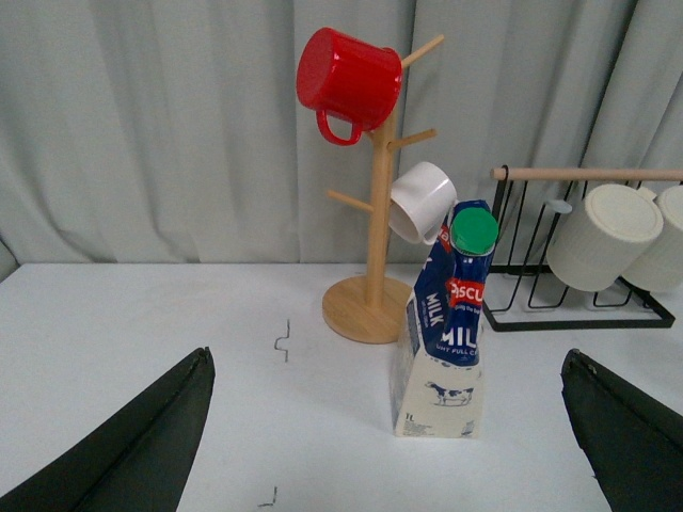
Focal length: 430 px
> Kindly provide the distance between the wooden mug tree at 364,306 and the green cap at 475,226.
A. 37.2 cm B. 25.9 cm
B. 25.9 cm
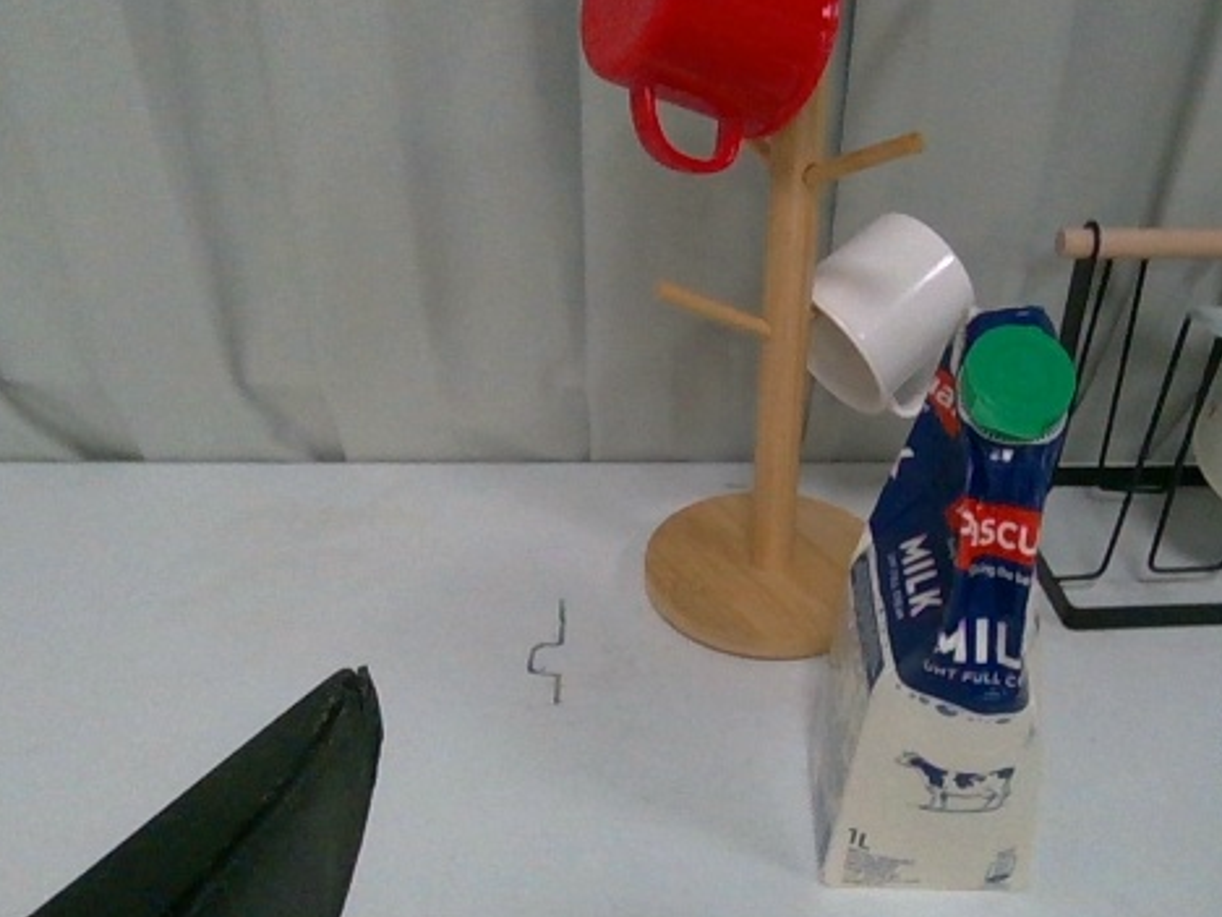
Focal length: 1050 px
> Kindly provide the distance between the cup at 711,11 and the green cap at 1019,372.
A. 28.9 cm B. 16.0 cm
B. 16.0 cm
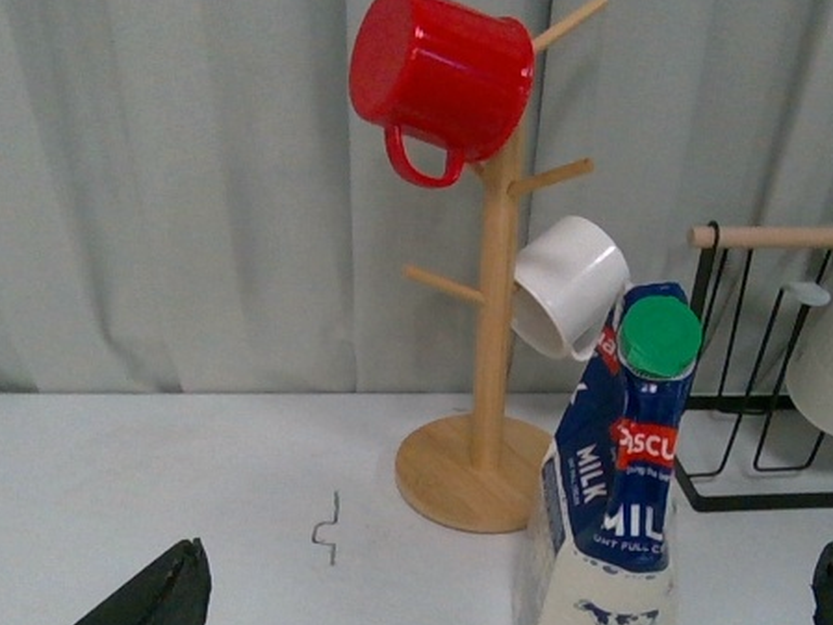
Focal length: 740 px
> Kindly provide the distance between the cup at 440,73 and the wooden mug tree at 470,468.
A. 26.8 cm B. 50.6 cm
A. 26.8 cm
